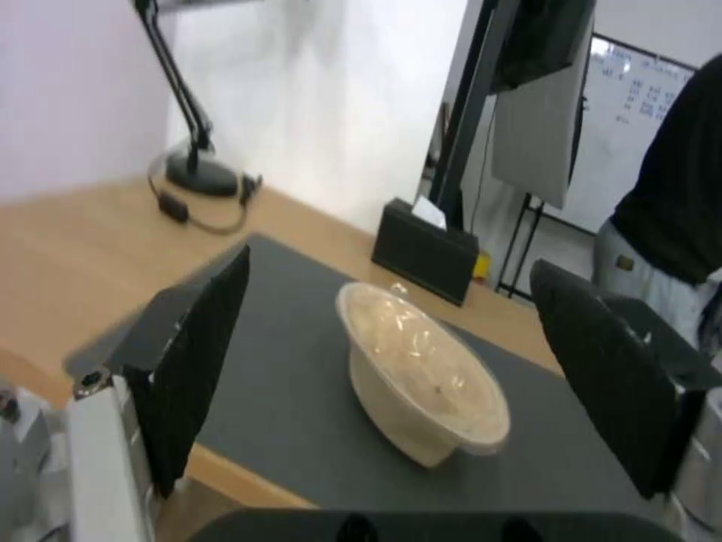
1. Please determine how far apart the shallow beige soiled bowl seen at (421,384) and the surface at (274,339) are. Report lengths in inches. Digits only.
7.1
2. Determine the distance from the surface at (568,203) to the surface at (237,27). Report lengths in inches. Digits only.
102.2
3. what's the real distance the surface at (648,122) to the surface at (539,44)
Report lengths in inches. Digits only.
90.7
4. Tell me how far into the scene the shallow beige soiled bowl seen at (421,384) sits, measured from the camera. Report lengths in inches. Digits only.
16.7
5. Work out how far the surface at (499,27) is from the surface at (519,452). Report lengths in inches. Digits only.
31.1
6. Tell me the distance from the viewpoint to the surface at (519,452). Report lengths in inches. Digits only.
17.9
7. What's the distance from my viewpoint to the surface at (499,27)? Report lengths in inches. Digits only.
35.8
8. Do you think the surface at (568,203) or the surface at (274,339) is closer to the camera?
surface at (274,339)
